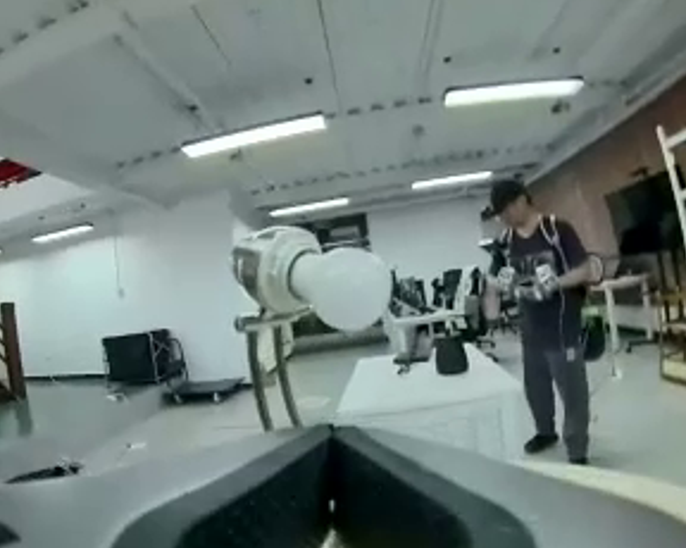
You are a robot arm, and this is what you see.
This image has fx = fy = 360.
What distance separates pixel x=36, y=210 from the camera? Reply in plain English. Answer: Close to 3.77 m.
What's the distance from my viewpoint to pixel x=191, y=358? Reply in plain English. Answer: 4.60 m from the camera.
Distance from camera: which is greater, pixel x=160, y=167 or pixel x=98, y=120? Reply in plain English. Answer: Pixel x=160, y=167, by depth.
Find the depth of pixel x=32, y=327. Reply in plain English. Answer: Depth: 4.63 m.
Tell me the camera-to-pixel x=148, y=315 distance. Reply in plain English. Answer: Looks like 4.59 m.
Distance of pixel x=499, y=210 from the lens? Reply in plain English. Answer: Its depth is about 1.77 m.
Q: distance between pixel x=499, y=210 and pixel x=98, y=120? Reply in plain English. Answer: ~3.32 m
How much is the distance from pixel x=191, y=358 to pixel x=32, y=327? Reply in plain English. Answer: About 2.89 m.
